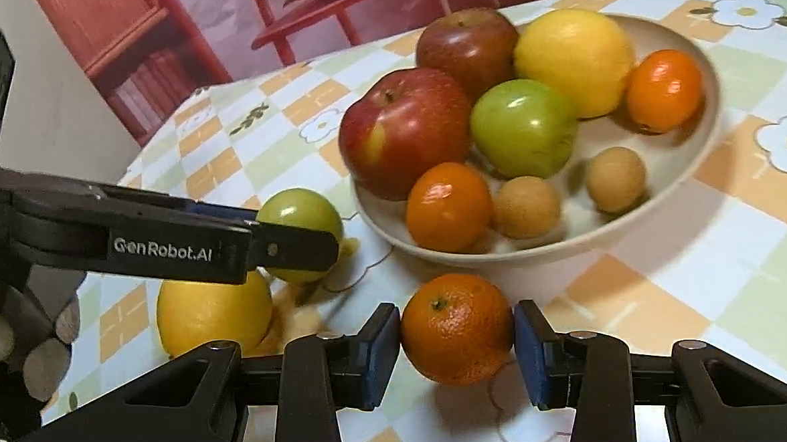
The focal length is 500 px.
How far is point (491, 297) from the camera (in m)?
0.137
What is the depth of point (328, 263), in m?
0.220
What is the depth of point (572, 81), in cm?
22.6
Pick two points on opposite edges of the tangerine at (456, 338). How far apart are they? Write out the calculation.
Real size ≈ 3.2 cm
Edges: (456, 274), (456, 386)
Size in pixels = 386 − 274 = 112 px
